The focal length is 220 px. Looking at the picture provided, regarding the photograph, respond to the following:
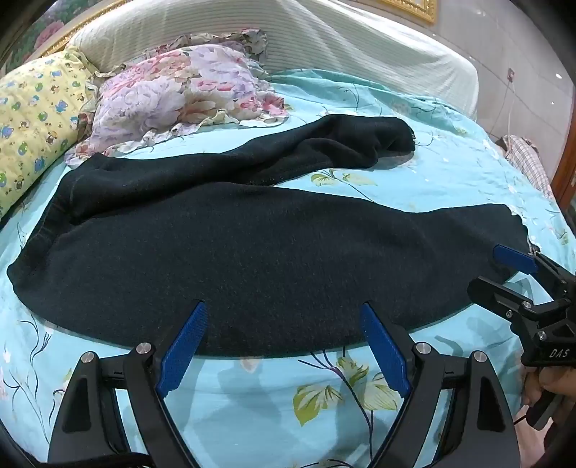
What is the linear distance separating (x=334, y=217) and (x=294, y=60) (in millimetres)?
476

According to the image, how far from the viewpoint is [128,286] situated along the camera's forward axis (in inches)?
5.53

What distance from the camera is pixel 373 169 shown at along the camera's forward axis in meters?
0.281

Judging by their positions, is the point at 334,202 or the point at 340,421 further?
the point at 334,202

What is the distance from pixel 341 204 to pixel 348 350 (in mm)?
133

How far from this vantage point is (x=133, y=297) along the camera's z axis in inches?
5.33

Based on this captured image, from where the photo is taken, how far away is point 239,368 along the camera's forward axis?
0.116m

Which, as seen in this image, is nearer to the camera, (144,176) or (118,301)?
(118,301)

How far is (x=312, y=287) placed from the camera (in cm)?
15.5

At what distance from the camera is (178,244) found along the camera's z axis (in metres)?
0.168

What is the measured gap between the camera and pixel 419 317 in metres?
0.140

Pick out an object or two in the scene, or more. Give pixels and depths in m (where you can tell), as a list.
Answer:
- pink floral pillow (179, 94): 0.310 m
- yellow printed pillow (32, 122)
- striped headboard (288, 32)
- turquoise floral bedsheet (251, 396): 0.105 m

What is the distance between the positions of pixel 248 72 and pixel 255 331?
48.1cm

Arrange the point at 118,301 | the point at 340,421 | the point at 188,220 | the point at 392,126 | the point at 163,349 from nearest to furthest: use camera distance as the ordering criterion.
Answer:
the point at 163,349, the point at 340,421, the point at 118,301, the point at 188,220, the point at 392,126

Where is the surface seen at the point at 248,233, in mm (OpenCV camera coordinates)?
(-28, -7, 179)

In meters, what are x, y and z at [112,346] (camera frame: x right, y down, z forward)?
(-0.122, 0.075, 0.110)

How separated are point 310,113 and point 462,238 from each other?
37.7 centimetres

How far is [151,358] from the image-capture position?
0.065 meters
